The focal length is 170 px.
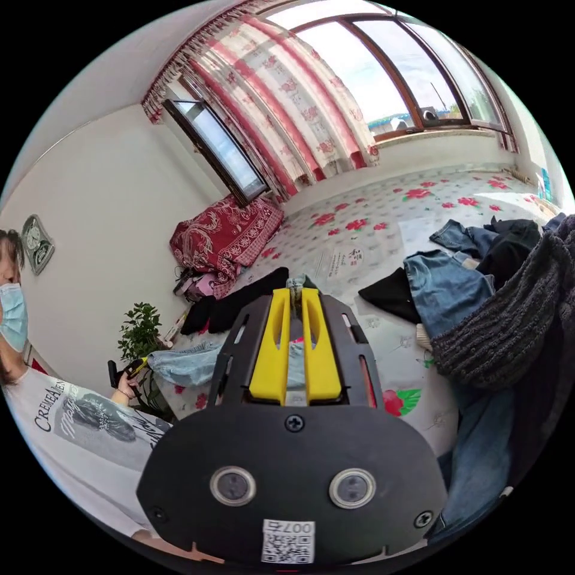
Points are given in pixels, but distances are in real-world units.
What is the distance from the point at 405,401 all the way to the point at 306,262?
3.234 ft

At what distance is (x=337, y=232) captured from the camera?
1240mm

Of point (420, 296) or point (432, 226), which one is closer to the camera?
point (420, 296)

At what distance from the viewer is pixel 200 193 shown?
1.935 m

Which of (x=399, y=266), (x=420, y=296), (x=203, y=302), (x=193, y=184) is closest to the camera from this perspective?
(x=420, y=296)

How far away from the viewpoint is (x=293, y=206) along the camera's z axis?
79.26 inches

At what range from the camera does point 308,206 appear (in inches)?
76.47

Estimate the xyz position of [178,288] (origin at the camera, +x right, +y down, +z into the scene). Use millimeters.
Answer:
(-1144, -49, 1507)

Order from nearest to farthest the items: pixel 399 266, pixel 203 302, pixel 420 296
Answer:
pixel 420 296
pixel 399 266
pixel 203 302

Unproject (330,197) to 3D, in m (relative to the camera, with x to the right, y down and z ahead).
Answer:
(0.489, -1.144, 1.779)

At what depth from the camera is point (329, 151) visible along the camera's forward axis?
1.338 meters

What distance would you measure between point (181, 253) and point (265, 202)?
120.5 centimetres

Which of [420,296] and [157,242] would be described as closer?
[420,296]

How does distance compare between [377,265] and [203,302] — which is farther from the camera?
[203,302]

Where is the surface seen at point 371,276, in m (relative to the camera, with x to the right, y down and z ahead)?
(0.395, -0.084, 0.760)

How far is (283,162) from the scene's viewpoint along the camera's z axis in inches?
59.69

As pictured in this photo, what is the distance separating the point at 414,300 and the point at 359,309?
23.0 centimetres

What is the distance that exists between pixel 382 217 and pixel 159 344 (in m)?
1.982

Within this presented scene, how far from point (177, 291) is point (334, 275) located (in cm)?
158.3

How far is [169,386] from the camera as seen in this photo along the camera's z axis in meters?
0.996

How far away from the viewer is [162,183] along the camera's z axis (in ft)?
4.885

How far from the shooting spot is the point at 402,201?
3.459 ft

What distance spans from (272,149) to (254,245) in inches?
43.74
